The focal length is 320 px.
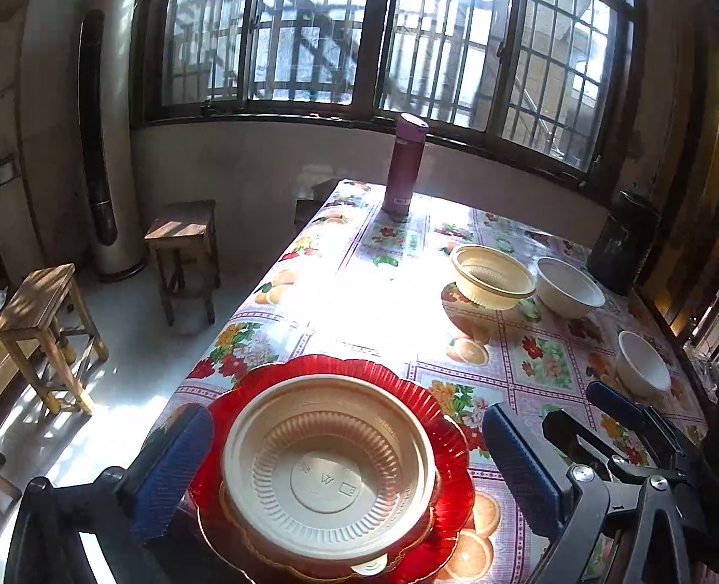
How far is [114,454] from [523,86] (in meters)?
2.388

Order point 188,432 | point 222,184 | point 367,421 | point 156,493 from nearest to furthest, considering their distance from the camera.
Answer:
point 156,493
point 188,432
point 367,421
point 222,184

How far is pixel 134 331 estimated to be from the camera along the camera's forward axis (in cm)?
122.4

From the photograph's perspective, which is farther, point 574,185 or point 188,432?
point 574,185

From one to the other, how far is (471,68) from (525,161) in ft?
1.720

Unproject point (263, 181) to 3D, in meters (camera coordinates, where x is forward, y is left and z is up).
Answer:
(1.507, 0.482, 0.566)

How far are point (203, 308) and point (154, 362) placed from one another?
39.5 centimetres

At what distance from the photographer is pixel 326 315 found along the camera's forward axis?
1.265ft

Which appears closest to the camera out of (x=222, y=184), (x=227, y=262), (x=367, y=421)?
(x=367, y=421)

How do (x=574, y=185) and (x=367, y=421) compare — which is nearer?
(x=367, y=421)

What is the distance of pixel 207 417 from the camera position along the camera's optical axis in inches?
3.87

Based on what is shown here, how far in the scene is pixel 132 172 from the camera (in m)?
1.397

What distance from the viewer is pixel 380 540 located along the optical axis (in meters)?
0.144

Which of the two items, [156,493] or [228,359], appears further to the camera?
[228,359]

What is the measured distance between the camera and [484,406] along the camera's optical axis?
30.6 centimetres

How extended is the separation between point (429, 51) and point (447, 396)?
5.022 feet

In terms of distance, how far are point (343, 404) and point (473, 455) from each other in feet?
0.478

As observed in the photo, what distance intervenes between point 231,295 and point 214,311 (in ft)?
0.474

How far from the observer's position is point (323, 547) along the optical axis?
138 mm

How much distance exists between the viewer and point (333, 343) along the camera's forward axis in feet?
1.151

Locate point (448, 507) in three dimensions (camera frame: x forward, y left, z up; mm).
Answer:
(185, -66, -152)

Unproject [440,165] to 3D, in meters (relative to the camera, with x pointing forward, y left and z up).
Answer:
(1.335, -0.368, 0.573)

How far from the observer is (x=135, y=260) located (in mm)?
1559
